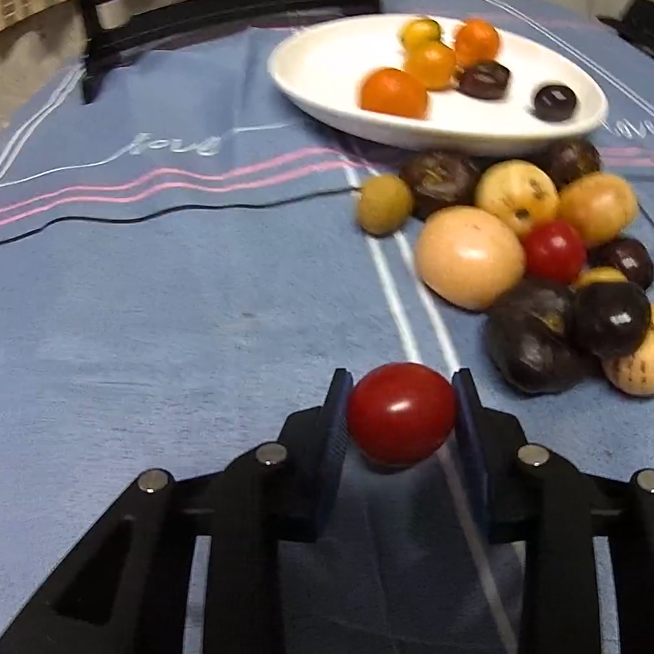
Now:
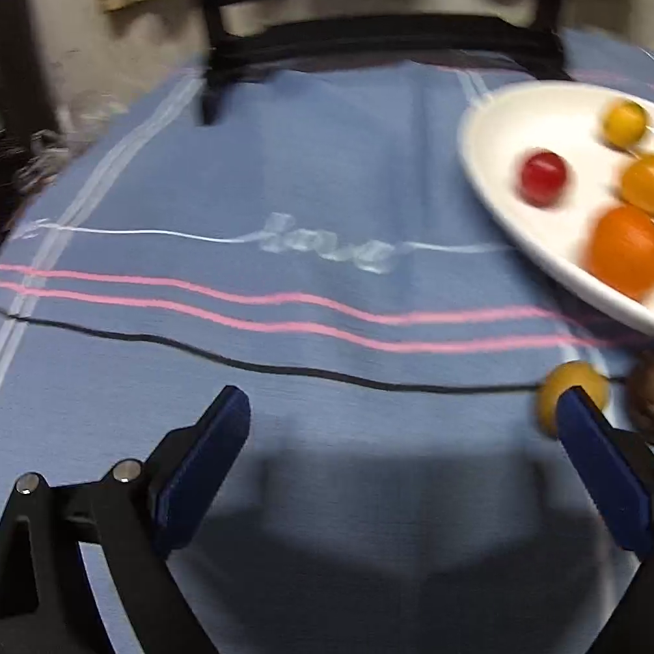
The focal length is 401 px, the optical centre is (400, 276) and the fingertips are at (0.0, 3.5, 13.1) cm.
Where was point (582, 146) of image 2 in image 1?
[380, 54]
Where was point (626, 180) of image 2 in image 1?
[411, 66]
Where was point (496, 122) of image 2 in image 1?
[303, 47]
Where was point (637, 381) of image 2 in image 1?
[403, 175]
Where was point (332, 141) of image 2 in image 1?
[183, 87]
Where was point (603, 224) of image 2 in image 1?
[368, 81]
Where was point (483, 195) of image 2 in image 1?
[282, 87]
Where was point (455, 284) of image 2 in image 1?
[265, 147]
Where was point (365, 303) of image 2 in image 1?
[201, 171]
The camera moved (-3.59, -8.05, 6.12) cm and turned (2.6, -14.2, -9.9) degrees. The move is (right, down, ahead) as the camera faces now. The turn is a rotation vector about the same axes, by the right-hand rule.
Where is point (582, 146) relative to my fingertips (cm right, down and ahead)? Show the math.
In image 1: (380, 54)
Lens distortion: too large to triangulate
Estimated depth ~ 26.2 cm
Right of the camera ~ 13.4 cm
Down from the camera ~ -9.6 cm
From the fingertips = (right, down, depth) - fingertips = (13.4, -9.6, 26.2) - (0.0, 3.5, 13.1) = (13.4, -13.1, 13.1) cm
Between the fingers? no
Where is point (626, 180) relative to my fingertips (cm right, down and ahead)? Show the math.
In image 1: (411, 66)
Lens distortion: too large to triangulate
Estimated depth ~ 20.7 cm
Right of the camera ~ 13.5 cm
Down from the camera ~ -5.7 cm
From the fingertips = (right, down, depth) - fingertips = (13.5, -5.7, 20.7) - (0.0, 3.5, 13.1) = (13.5, -9.2, 7.6) cm
Between the fingers? no
